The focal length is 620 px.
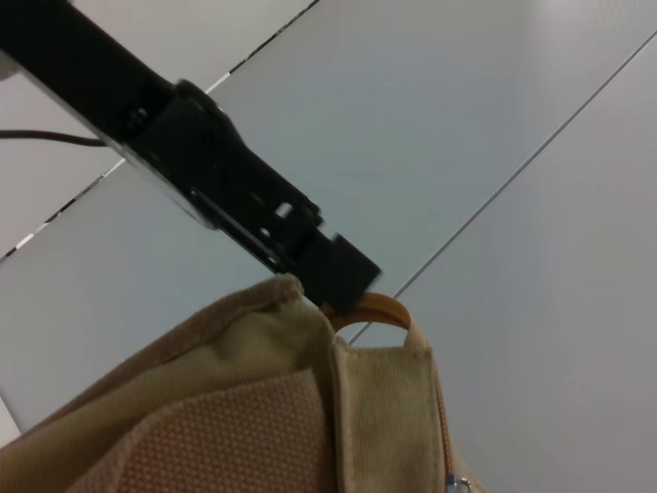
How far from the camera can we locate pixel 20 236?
714 mm

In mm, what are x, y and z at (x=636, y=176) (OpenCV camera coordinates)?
(267, -63, 555)

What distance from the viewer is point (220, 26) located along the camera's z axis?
2.478 ft

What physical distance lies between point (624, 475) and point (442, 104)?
39.8cm

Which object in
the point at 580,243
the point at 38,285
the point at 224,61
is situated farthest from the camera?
the point at 224,61

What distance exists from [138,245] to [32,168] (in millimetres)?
157

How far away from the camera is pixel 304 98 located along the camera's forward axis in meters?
0.726

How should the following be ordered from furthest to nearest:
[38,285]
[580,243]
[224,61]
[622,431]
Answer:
[224,61], [38,285], [580,243], [622,431]

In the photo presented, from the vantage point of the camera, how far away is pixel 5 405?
588mm

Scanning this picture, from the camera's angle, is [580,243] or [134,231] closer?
[580,243]

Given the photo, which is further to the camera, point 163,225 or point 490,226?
point 163,225

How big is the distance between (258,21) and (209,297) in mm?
381

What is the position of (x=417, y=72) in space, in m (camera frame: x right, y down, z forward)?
(0.092, -0.197, 0.702)

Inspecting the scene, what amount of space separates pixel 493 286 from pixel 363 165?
19.4 cm

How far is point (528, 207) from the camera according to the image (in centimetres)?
56.4

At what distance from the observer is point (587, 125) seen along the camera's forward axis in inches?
23.61

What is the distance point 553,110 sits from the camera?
621mm

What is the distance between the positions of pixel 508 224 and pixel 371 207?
0.431ft

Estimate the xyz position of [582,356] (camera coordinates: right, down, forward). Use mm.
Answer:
(188, 83, 477)

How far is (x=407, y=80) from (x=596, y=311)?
1.107 ft

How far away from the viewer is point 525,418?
18.20 inches

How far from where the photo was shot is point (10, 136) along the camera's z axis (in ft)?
2.186

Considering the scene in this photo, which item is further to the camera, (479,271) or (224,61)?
(224,61)
